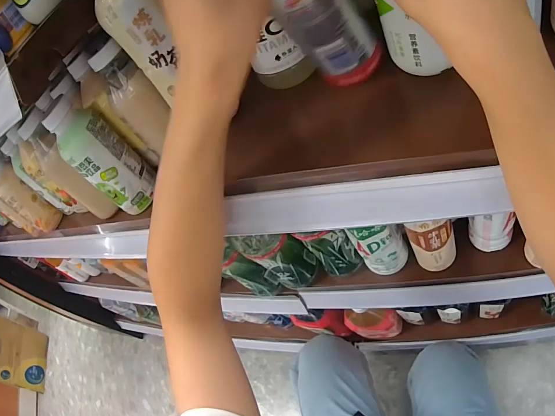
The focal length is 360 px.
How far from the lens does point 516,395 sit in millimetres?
687

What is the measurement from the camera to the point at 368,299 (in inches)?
22.63

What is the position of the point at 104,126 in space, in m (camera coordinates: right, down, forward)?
(-0.204, -0.085, 0.371)

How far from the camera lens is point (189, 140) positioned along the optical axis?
0.204 meters

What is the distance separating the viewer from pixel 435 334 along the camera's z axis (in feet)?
2.440

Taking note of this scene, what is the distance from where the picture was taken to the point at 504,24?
11.8cm

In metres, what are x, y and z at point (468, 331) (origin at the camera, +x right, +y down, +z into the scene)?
(0.424, 0.298, 0.716)

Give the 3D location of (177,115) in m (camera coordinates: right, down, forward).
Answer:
(-0.062, -0.052, 0.203)

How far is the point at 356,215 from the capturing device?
269mm

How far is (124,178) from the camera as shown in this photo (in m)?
0.401

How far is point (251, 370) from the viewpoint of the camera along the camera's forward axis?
1081mm

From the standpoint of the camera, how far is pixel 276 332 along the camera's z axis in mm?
944
